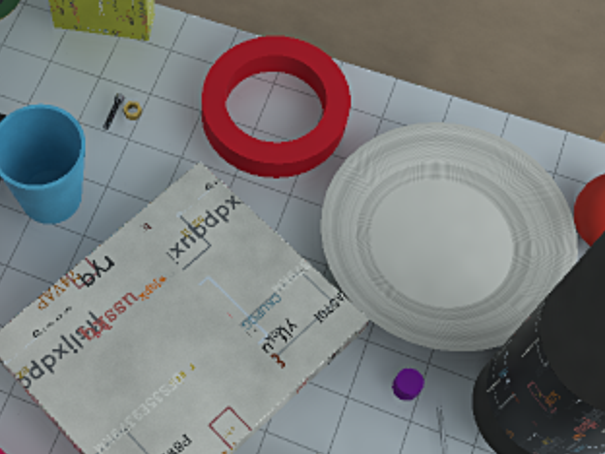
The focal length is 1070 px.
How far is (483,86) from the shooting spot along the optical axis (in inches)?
57.92

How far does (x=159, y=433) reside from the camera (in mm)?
709

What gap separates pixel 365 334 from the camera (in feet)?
2.551

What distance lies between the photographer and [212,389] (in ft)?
2.378

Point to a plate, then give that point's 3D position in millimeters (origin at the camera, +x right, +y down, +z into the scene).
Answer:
(446, 235), at (102, 6, 810)

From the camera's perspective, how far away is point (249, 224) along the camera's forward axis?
0.776m

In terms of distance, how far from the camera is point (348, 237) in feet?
2.599

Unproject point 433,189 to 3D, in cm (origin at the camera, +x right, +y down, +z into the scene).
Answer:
(9.4, -2.8, 82.4)

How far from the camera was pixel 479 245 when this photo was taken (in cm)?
80.9

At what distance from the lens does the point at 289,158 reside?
80.1 cm

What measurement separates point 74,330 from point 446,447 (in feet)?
0.860

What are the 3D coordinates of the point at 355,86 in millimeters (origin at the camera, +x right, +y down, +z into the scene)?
(40, -110, 859)
